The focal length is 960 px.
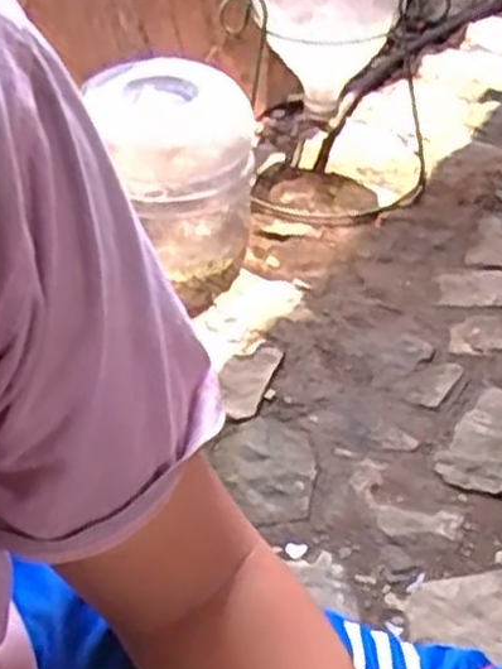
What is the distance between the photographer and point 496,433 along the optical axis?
3.966 ft

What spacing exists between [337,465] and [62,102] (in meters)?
0.914

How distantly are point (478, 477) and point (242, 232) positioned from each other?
1.886 ft

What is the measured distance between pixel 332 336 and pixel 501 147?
2.120 feet

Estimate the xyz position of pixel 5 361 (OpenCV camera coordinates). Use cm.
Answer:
(-7.6, 0.9, 30.2)

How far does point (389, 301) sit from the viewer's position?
4.738ft

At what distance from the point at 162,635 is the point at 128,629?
0.059 feet

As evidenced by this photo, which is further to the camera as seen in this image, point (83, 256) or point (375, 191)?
point (375, 191)

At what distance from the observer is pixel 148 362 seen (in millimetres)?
376

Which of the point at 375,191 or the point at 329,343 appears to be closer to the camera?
the point at 329,343

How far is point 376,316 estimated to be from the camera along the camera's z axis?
1412mm

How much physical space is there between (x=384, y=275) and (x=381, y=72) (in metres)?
0.700

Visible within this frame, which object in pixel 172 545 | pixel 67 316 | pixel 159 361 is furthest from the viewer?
pixel 172 545

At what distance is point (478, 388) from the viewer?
50.58 inches

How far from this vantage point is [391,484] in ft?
3.797

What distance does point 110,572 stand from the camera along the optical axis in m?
0.460

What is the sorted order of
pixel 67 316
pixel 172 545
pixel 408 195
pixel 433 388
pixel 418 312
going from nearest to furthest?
pixel 67 316, pixel 172 545, pixel 433 388, pixel 418 312, pixel 408 195

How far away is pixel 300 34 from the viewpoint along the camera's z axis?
58.47 inches

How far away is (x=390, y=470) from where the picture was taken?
1.177m

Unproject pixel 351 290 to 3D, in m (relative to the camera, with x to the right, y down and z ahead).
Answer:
(0.152, -0.064, 1.455)

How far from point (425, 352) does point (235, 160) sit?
40.8 cm

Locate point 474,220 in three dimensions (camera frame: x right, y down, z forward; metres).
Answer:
(0.375, -0.189, 1.617)

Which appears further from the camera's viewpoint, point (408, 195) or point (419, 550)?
point (408, 195)
